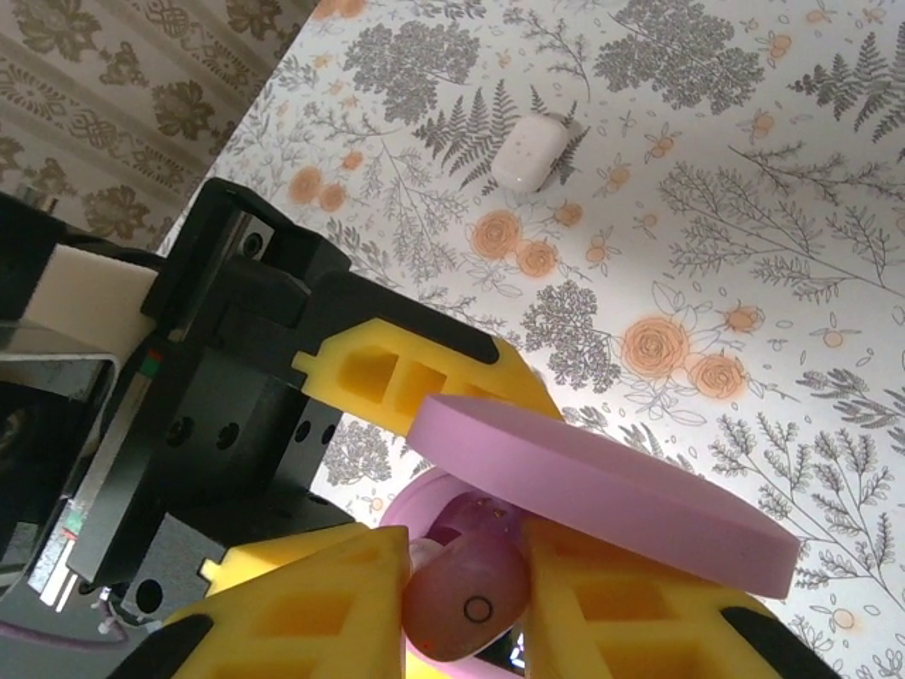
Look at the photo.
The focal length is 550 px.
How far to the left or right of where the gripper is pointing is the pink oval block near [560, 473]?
Right 1.1 cm
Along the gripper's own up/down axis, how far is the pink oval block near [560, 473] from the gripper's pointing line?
Up 2.8 cm
